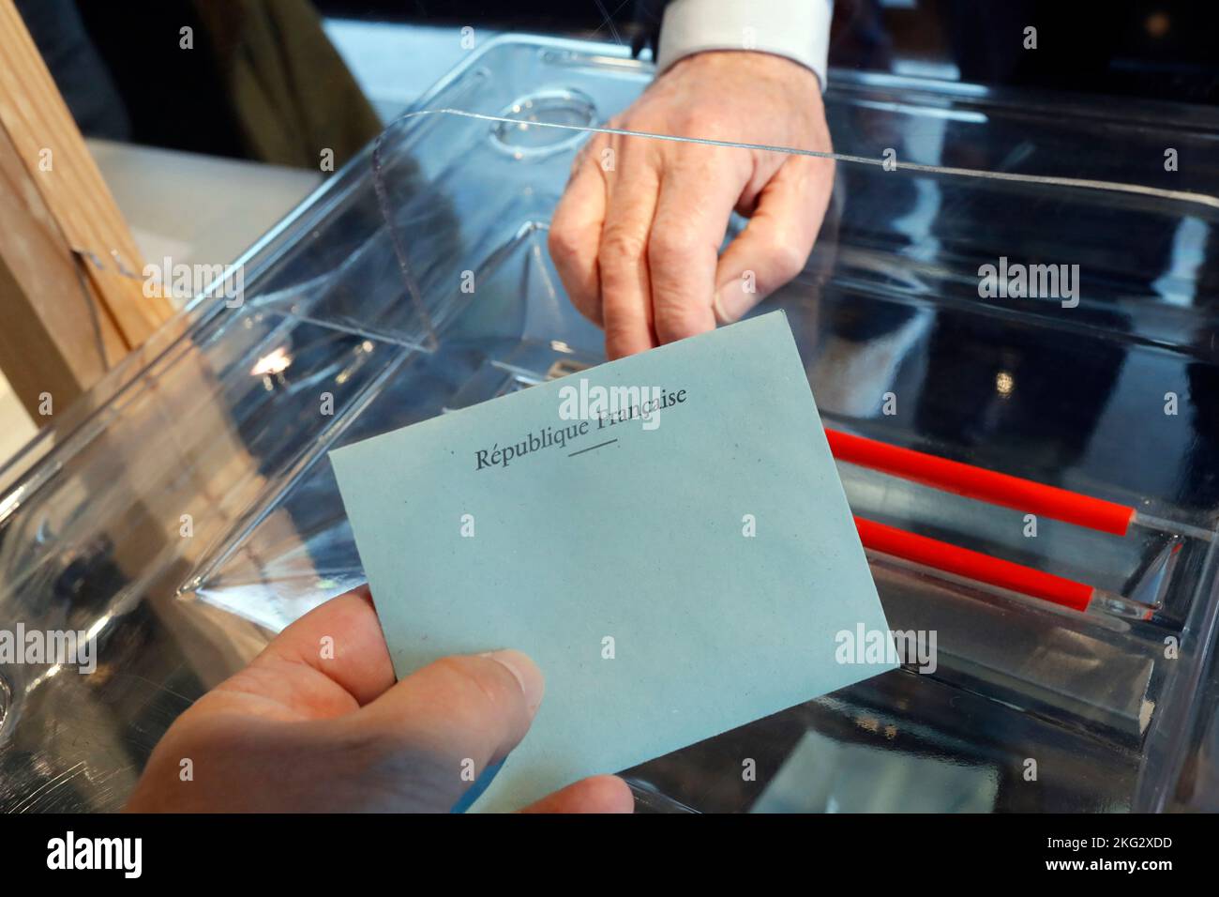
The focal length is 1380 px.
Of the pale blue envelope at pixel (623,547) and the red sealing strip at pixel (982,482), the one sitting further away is the red sealing strip.
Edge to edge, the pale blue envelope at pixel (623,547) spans 14.5 cm.
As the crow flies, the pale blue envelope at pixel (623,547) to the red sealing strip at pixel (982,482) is 14.8 cm.
